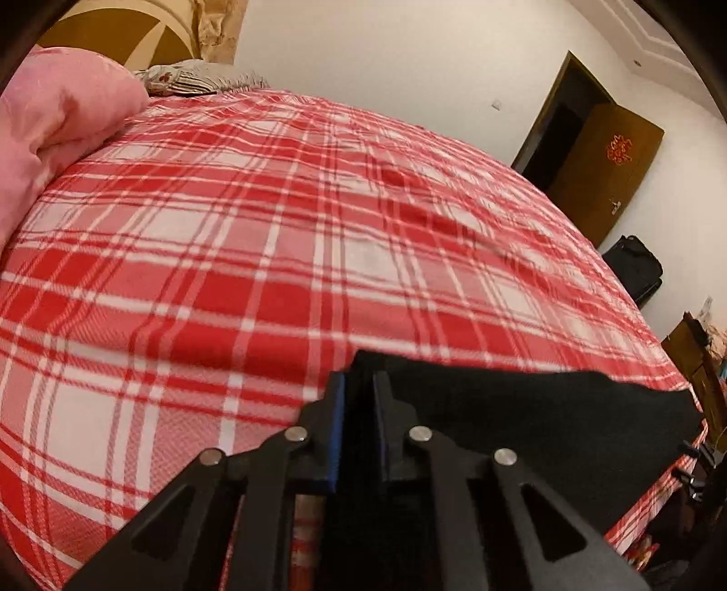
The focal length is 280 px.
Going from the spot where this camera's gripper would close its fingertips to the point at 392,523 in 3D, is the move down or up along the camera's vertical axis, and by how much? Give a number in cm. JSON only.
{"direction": "down", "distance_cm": 5.6}

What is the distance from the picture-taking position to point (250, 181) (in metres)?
0.25

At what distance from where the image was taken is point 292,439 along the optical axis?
0.07m

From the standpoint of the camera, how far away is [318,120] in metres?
0.54

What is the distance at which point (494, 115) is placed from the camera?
5.633 ft

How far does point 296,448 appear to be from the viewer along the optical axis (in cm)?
7.0

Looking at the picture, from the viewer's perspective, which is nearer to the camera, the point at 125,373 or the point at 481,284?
the point at 125,373

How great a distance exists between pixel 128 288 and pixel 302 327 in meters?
0.12

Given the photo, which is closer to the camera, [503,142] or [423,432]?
[423,432]

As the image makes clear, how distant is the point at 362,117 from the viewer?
30.50 inches

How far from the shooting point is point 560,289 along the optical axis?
1.161ft

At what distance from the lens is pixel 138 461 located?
3.22 inches

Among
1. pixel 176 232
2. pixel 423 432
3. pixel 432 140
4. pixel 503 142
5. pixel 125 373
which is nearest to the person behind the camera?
pixel 423 432

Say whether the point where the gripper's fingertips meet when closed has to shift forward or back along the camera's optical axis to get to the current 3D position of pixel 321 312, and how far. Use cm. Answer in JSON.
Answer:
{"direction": "forward", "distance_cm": 3.8}

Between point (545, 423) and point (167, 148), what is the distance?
0.48 metres

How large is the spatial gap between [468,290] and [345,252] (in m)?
0.12

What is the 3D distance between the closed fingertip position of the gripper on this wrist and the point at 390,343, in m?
0.05

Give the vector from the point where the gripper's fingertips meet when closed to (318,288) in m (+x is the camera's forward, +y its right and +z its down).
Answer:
(0.050, -0.024, -0.049)

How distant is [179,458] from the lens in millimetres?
91

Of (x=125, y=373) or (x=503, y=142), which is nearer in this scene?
(x=125, y=373)

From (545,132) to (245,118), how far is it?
4.63 metres

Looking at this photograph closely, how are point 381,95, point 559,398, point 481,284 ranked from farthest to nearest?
point 381,95 > point 481,284 > point 559,398

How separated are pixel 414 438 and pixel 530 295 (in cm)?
28.9

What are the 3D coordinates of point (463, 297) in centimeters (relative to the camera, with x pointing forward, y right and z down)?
(22.8, 9.4, -1.1)

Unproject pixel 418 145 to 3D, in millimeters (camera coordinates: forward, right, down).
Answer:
(689, 185, -477)

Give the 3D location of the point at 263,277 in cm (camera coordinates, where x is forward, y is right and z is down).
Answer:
(17.1, -5.8, -2.1)

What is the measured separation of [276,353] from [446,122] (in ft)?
7.85
